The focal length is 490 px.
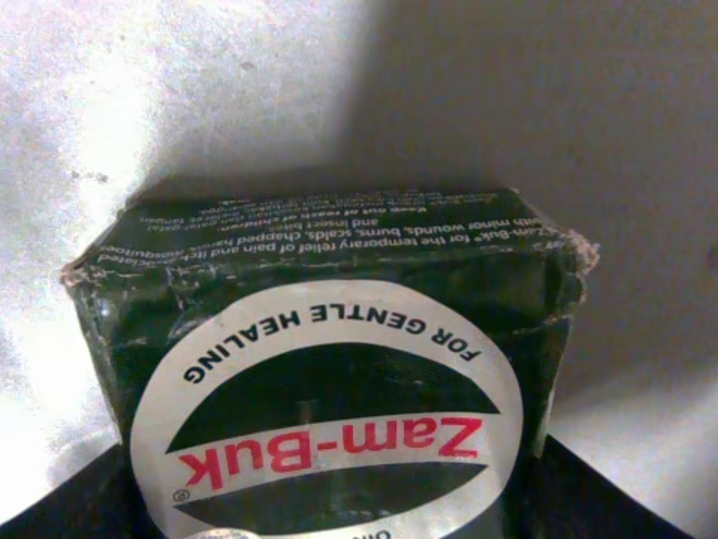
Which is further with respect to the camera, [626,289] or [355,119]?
[626,289]

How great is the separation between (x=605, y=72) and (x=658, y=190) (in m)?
0.02

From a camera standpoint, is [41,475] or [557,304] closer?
[557,304]

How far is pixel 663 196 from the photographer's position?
89 mm

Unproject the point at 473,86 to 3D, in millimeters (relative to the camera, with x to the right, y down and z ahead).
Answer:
(18, -28, 76)

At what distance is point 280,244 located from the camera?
0.06 metres

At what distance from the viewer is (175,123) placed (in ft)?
0.23

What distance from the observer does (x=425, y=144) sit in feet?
0.26

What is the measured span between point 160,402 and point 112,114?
0.04 m

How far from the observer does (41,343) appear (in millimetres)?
82

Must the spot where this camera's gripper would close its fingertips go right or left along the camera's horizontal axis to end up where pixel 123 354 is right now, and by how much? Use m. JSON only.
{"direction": "left", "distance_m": 0.022}

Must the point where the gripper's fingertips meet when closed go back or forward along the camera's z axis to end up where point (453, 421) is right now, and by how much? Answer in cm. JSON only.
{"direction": "back", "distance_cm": 2.9}

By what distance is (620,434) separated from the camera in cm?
11.1

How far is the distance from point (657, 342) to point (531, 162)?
4.9 cm

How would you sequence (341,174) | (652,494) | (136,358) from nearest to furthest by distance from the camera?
(136,358) → (341,174) → (652,494)

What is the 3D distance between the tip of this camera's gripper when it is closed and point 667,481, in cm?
8.6

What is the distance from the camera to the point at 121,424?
0.06m

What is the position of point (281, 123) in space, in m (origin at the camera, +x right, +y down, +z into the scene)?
(-0.012, -0.022, 0.074)

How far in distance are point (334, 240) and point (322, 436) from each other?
0.03 m

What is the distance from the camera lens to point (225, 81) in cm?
7.0

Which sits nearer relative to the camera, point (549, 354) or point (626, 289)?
point (549, 354)

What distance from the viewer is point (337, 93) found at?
0.07 metres

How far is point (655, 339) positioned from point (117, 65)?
0.11 meters

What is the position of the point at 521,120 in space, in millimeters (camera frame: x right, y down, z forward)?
(26, -24, 80)

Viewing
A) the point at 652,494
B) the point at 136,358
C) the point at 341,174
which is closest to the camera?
the point at 136,358

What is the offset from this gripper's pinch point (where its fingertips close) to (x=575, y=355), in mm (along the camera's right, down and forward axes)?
(50, -17, 5)

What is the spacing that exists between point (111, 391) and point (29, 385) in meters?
0.04
